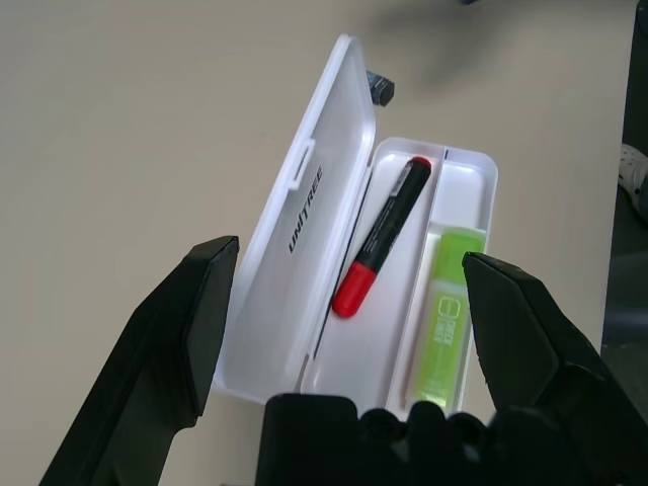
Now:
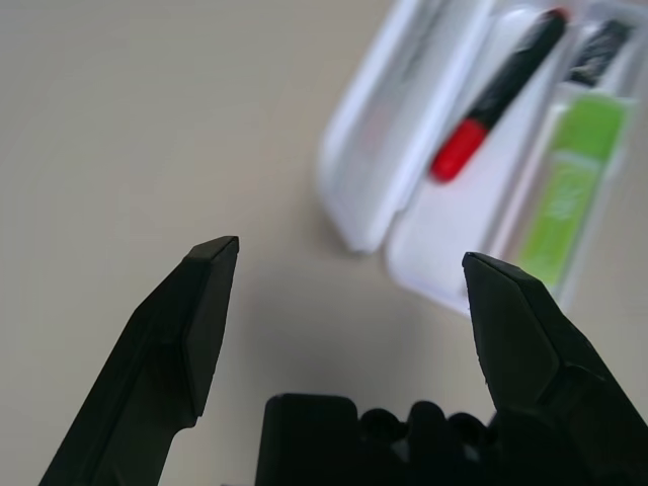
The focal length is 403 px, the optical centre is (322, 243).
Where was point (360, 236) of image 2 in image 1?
[270, 391]
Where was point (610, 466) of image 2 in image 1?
on the gripper
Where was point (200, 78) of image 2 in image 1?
[122, 241]
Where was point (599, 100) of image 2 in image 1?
[463, 232]
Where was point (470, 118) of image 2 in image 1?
[361, 261]
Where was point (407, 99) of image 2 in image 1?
[298, 262]
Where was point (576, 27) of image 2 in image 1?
[437, 170]
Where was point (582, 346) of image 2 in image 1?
on the gripper
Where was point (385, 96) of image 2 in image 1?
[271, 275]
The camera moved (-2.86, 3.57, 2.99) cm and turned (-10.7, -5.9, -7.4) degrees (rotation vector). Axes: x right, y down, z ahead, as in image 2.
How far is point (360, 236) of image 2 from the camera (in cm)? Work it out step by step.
In image 1: (270, 391)
Lens distortion: small
Without the rotation = (270, 391) rotated by (10.7, 5.9, 7.4) degrees = (300, 305)
Parallax in y = 305 − 236 = 69 px
Pixels from centre = 305 − 243 = 62 px
Depth = (focal length × move down − pixels from centre × move ahead) / parallax = (403 × 3.57 − 62 × 2.99) / 69 = (1438.71 − 185.38) / 69 = 1253.33 / 69 = 18.2 cm
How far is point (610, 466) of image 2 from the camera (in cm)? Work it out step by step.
In image 1: it moves with the camera, so can't triangulate
Depth by eye ≈ 6.6 cm
